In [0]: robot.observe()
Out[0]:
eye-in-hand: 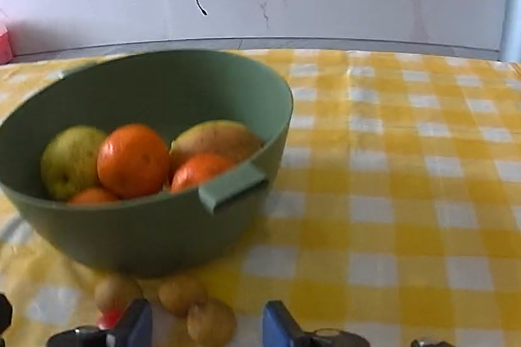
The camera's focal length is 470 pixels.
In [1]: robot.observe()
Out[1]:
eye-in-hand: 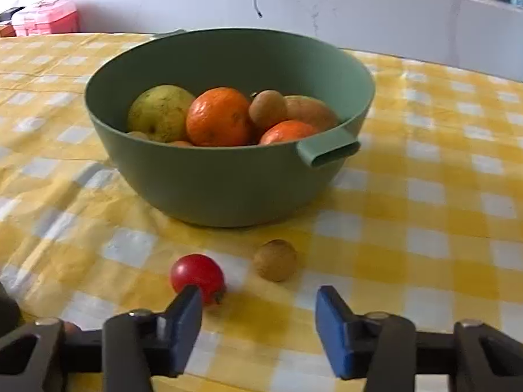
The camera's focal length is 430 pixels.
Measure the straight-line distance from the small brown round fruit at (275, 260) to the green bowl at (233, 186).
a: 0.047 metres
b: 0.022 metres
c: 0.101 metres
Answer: a
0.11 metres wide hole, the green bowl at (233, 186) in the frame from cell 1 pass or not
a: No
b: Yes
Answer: a
